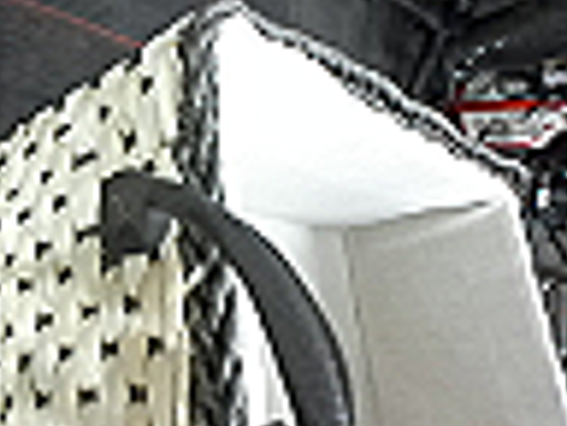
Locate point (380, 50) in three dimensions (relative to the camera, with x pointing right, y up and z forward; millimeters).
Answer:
(339, 580, 1976)

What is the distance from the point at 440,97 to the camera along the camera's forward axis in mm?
2251

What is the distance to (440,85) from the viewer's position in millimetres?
2261

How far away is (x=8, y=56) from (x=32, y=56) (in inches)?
1.77

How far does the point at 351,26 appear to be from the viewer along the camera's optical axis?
1805 mm

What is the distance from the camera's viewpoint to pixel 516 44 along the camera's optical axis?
62.10 inches

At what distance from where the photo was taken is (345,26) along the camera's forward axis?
1768 millimetres

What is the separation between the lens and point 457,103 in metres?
2.331

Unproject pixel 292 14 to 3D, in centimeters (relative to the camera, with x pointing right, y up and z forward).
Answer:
(2.1, 56.0, 153.0)

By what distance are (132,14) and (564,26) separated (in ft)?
3.605

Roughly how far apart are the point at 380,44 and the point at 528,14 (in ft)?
1.845

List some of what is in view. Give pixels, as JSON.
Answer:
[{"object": "basket", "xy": [197, 269]}]

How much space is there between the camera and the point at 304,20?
157.4 centimetres

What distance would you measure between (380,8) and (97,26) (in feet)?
4.076

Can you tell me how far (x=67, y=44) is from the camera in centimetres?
94.9
